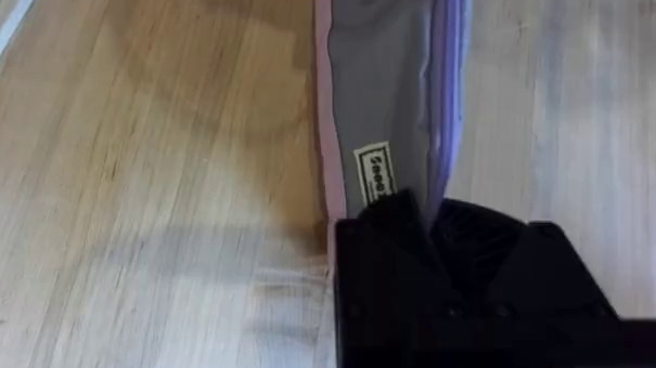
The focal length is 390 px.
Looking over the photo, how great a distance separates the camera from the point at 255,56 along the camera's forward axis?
0.285 metres

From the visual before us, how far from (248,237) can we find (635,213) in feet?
0.975

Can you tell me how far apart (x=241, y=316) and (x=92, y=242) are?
0.102 metres

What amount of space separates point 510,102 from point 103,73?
299mm

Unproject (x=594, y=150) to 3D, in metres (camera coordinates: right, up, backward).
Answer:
(0.213, 0.026, -0.315)

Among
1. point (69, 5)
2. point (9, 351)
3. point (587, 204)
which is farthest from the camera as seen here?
point (587, 204)

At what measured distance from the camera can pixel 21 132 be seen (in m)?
0.248

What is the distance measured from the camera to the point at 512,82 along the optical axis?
31.6cm

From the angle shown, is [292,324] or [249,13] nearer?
[292,324]

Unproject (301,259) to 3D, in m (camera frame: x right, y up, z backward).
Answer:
(-0.017, -0.050, -0.261)

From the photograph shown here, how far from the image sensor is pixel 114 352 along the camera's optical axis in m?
0.231

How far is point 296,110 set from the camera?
28.1 centimetres

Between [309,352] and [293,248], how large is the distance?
66 mm

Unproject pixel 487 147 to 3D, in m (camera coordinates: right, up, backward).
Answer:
(0.121, 0.028, -0.300)

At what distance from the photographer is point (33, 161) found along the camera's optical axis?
0.246 meters

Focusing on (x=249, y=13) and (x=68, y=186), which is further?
(x=249, y=13)

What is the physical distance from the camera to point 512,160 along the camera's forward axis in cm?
30.1

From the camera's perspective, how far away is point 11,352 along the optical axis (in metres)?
0.223

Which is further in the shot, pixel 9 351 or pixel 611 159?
pixel 611 159

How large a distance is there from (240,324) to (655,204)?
0.330 meters

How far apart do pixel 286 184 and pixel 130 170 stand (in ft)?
0.331

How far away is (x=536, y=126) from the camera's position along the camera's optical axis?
311 mm

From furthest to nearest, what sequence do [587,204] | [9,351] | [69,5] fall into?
[587,204] > [69,5] > [9,351]
